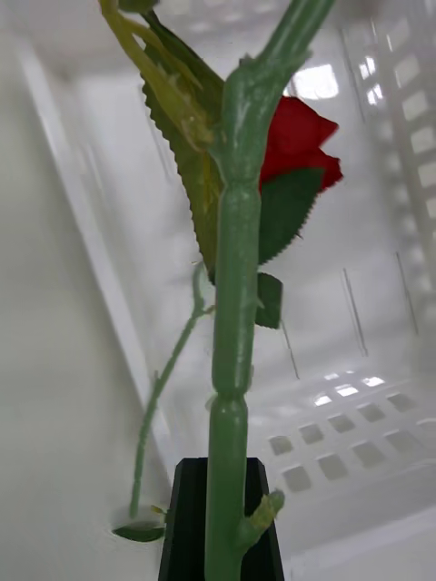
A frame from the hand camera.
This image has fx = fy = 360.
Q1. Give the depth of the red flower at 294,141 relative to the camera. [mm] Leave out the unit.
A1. 208

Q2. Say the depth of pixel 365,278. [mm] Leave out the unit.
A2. 285

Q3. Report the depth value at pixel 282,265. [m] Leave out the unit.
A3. 0.28

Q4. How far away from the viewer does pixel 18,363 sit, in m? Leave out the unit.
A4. 0.28

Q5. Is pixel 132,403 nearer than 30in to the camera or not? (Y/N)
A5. Y

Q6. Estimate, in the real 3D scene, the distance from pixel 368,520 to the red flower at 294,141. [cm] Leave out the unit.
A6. 22

